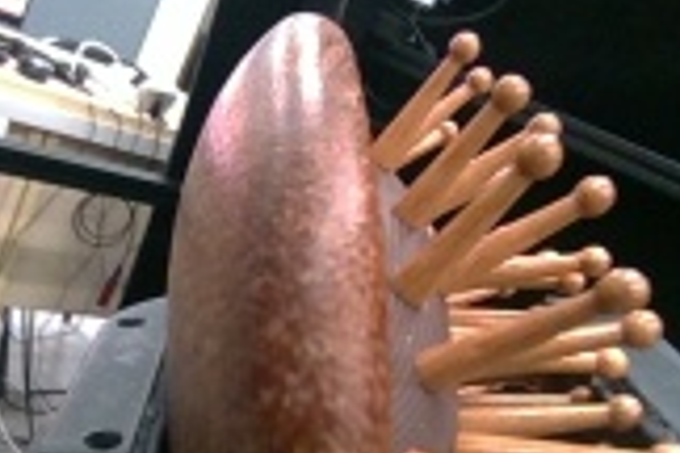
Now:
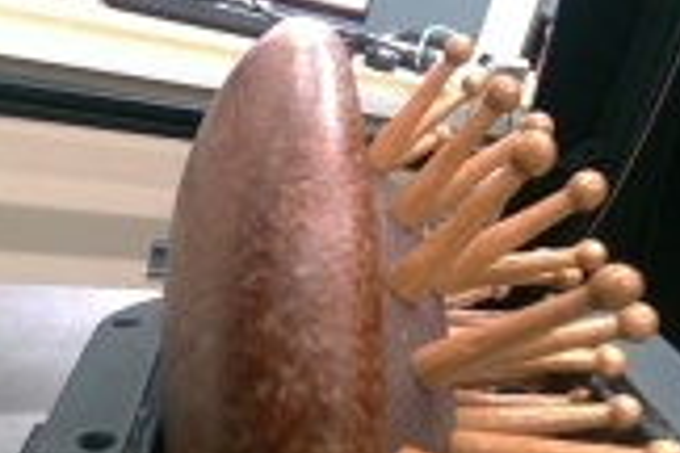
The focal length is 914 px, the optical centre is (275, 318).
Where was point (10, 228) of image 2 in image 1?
out of view
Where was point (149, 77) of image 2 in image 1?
out of view
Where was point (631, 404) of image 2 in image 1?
on the gripper
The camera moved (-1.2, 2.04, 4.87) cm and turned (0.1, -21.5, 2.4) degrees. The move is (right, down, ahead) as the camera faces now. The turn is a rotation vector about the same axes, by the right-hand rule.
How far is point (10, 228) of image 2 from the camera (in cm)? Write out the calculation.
In image 1: out of view, so can't triangulate
Estimated depth ~ 136.7 cm
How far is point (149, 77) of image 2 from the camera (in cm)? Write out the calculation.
In image 1: out of view, so can't triangulate
Estimated depth ~ 125.9 cm
